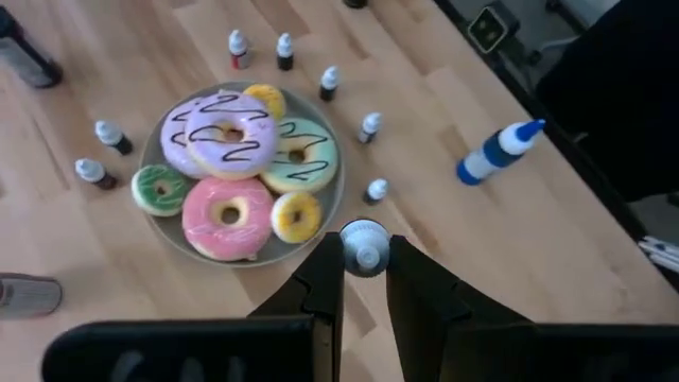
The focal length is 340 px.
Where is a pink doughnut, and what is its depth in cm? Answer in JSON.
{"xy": [227, 242], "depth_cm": 29.8}
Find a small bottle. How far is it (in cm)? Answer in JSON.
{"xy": [111, 137], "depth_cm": 31.1}
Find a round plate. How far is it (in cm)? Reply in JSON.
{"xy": [277, 249], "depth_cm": 31.8}
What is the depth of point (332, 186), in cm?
35.1
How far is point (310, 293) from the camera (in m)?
0.068
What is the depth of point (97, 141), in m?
0.342
